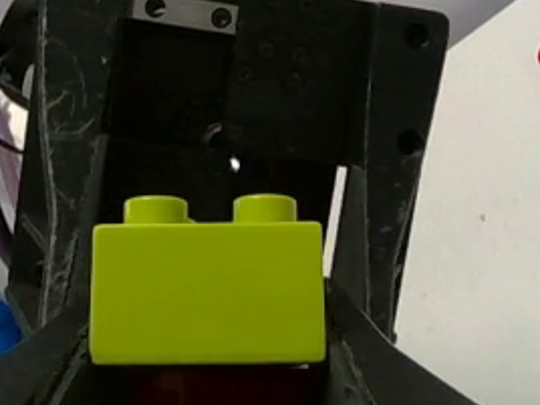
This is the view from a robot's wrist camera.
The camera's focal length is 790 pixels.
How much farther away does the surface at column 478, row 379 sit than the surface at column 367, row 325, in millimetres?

439 mm

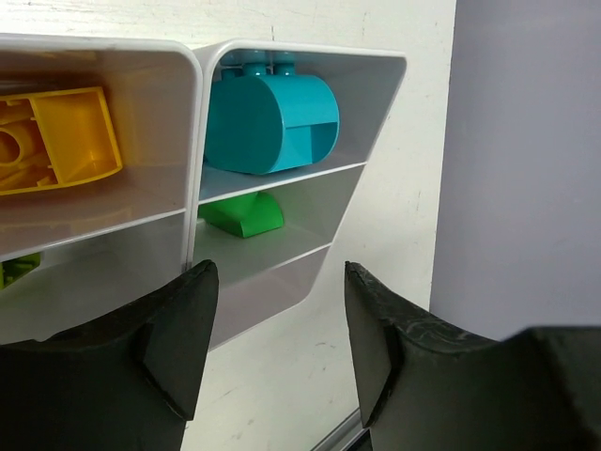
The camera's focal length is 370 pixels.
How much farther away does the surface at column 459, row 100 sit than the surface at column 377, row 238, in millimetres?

76 mm

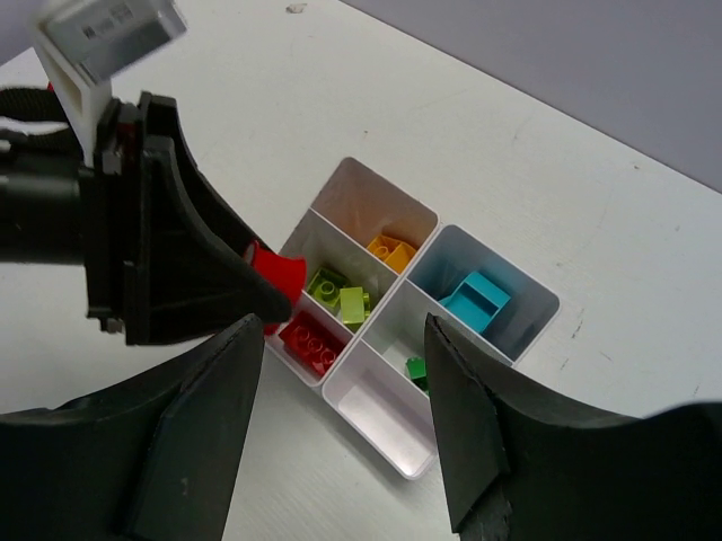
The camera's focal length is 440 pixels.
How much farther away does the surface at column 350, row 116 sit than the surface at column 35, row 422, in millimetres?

489 mm

